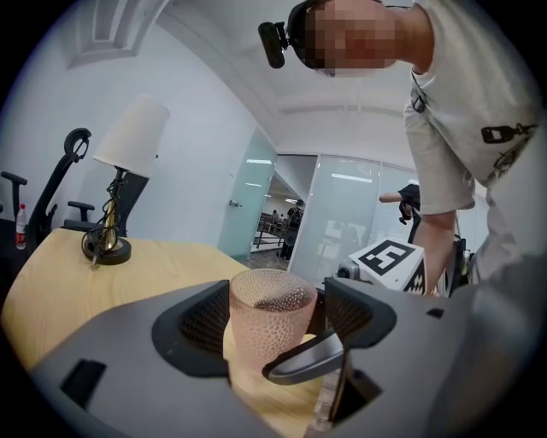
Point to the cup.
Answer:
[271,312]

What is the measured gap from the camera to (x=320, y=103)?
1918 mm

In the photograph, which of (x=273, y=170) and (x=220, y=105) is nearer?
(x=220, y=105)

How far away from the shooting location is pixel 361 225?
1.774 metres

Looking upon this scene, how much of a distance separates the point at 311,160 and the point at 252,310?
9.773 ft

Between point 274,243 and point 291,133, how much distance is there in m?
3.114

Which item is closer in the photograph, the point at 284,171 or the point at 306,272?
the point at 306,272

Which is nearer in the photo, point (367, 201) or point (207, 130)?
point (207, 130)

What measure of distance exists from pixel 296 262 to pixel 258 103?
292.4 cm

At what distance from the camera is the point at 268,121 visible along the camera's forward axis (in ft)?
7.291

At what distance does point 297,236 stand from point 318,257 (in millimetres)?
482

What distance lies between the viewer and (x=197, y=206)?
4.635 feet

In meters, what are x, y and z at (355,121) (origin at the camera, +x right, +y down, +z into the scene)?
(1.525, -1.885, 1.895)

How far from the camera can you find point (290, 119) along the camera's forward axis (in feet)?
8.000

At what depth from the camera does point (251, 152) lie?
6.400ft

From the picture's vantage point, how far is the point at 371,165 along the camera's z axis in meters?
1.772

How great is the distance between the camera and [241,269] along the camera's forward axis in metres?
0.432

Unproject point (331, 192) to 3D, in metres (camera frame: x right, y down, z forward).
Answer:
(0.900, -0.445, 2.011)
